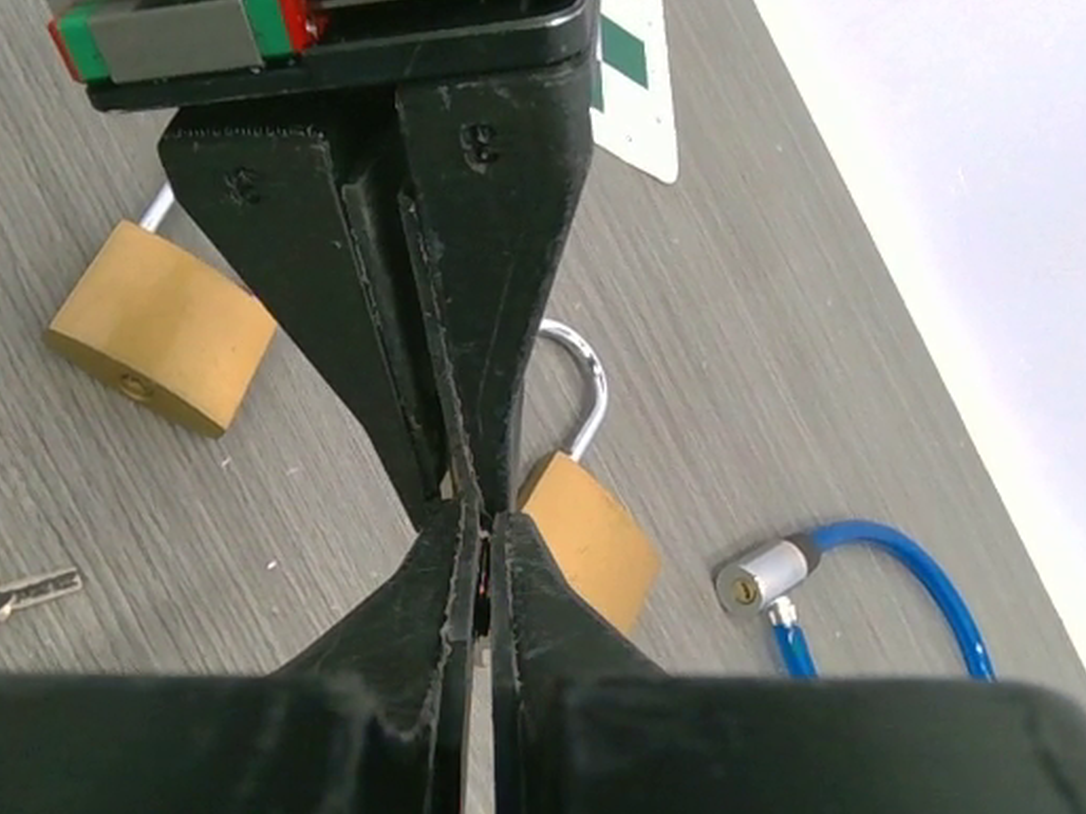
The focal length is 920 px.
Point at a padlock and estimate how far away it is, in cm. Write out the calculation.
Pixel: (163, 330)
Endpoints: (97, 258), (257, 369)
Size in pixels = sqrt((257 - 97)**2 + (369 - 258)**2) = 195 px
Physical size ~ 5.5 cm
Depth = focal length * physical size / size in pixels = 920 * 5.5 / 195 = 25.9 cm
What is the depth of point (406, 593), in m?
0.103
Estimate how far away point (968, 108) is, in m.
0.606
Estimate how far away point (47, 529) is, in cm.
24.5
